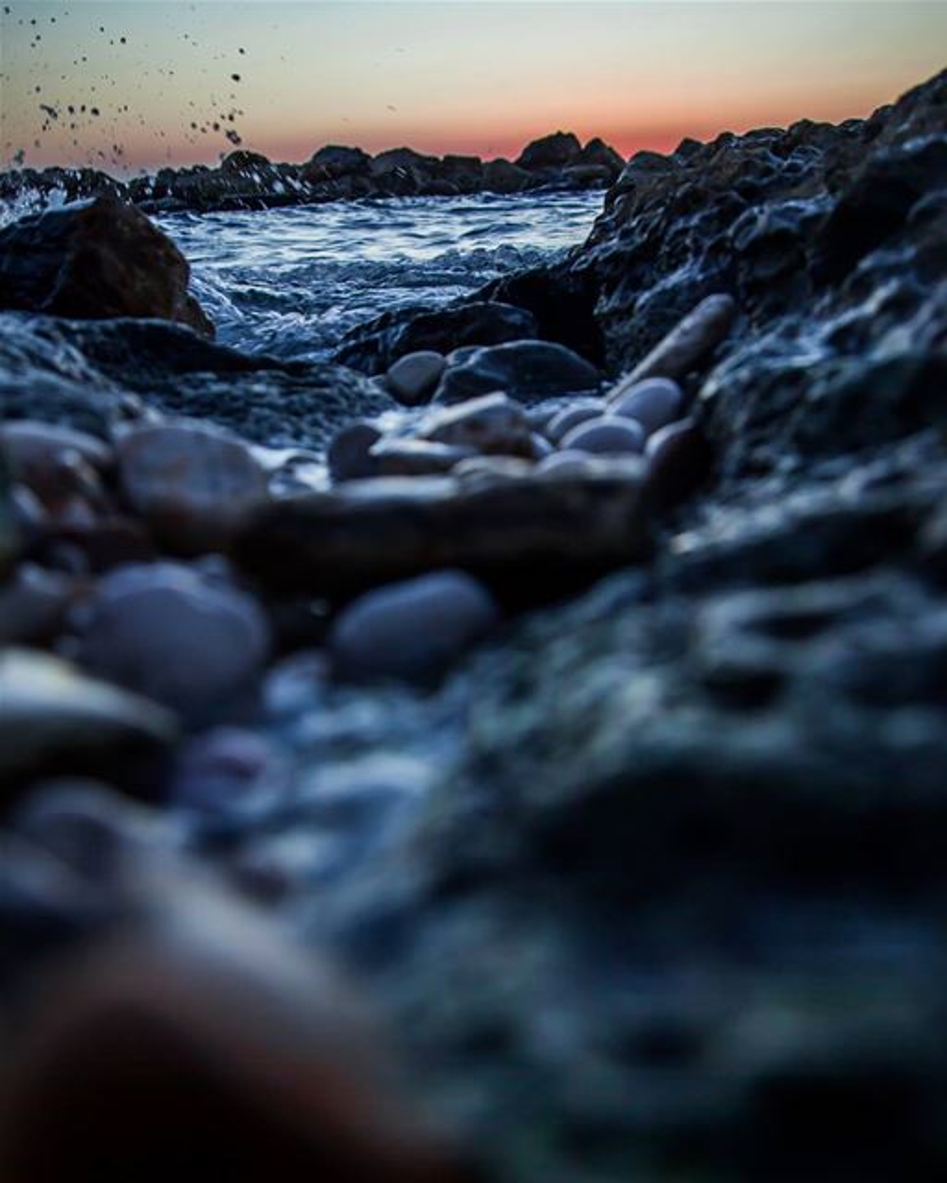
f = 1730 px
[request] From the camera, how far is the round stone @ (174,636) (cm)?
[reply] 55 cm.
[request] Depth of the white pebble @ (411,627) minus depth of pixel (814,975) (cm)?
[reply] 20 cm.
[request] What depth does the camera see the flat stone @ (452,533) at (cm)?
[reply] 62 cm.
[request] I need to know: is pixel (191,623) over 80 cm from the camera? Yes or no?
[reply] No.
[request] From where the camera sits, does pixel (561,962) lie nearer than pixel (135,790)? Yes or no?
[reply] Yes.
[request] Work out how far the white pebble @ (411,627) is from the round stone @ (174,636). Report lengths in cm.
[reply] 8 cm.
